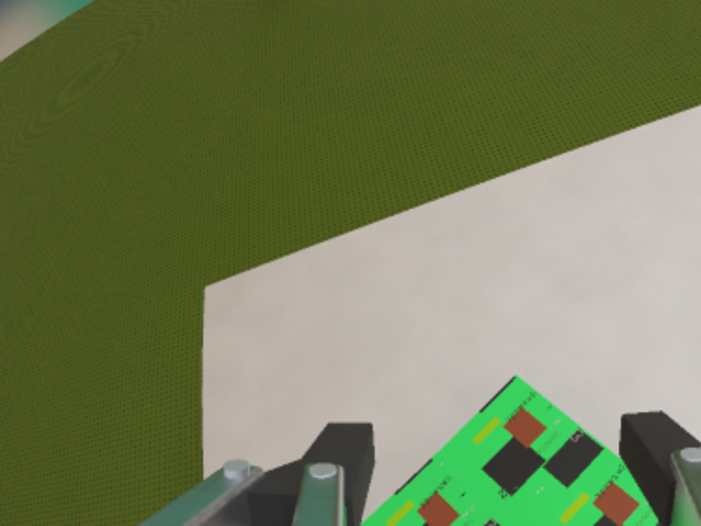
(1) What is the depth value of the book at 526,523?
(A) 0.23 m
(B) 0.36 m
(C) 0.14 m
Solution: (B) 0.36 m
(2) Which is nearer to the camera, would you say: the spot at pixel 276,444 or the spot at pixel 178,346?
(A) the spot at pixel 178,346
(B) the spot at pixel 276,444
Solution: (B) the spot at pixel 276,444
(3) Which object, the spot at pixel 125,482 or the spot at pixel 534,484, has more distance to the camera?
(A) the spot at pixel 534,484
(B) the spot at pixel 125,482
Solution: (B) the spot at pixel 125,482
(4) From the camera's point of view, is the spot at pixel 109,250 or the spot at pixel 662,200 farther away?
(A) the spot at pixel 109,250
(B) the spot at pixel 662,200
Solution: (A) the spot at pixel 109,250
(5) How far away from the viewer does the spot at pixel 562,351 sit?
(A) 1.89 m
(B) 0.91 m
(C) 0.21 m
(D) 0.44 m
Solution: (D) 0.44 m
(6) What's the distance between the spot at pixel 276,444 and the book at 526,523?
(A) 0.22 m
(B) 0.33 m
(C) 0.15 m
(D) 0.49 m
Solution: (A) 0.22 m
